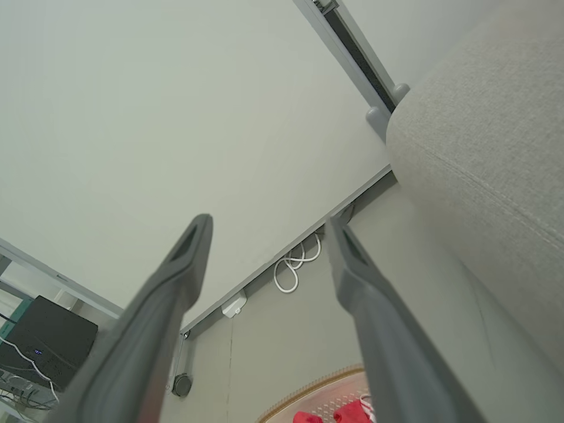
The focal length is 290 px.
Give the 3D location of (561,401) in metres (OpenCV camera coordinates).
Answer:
(0.363, 0.246, 0.356)

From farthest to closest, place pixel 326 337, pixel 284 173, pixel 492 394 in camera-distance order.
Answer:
pixel 284 173, pixel 326 337, pixel 492 394

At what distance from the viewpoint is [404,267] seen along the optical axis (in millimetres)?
652

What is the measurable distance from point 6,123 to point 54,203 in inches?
8.40

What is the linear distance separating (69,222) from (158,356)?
2.866 feet

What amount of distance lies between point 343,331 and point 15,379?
179.0 cm

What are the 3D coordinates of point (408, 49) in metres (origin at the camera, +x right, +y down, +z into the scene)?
(0.288, -0.370, 0.650)

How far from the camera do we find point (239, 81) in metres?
0.63

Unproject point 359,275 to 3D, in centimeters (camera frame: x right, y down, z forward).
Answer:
(2.1, 1.7, 7.9)

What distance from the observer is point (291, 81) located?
650 millimetres

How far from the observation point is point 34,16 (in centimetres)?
51.7

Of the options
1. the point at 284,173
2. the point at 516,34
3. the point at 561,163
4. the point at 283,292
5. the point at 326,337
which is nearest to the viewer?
the point at 561,163

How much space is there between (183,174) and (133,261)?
0.33 meters

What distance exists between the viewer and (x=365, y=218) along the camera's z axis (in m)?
0.83

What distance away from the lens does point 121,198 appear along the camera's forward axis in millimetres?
730

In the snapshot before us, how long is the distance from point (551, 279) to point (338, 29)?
2.009ft

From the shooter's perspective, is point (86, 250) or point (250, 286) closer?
point (86, 250)

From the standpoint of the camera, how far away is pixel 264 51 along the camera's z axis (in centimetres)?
61.1

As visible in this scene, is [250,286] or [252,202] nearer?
[252,202]

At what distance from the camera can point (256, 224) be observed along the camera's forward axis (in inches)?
32.56

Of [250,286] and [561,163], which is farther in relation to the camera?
[250,286]

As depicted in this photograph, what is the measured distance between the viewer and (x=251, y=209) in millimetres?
801

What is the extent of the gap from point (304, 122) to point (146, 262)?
605 millimetres
